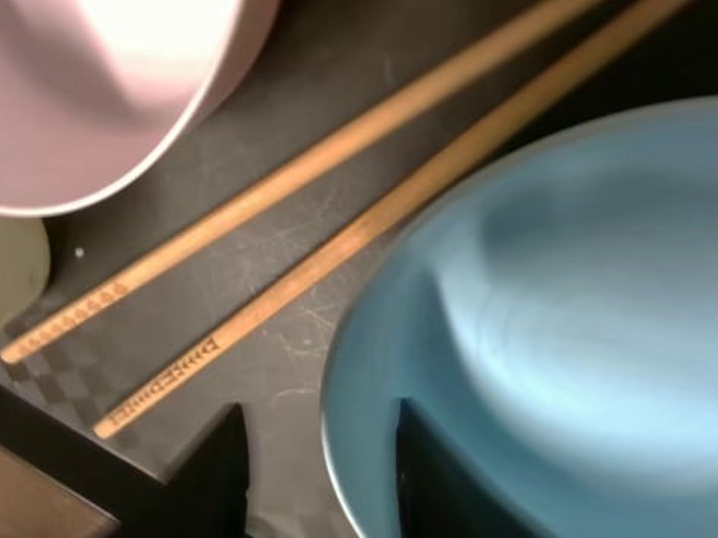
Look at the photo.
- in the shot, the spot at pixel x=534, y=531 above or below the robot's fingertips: Below.
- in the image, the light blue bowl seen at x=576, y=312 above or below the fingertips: Above.
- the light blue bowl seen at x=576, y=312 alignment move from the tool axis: Right 2.5 in, up 0.4 in.
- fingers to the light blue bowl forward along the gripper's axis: 1.3 in.
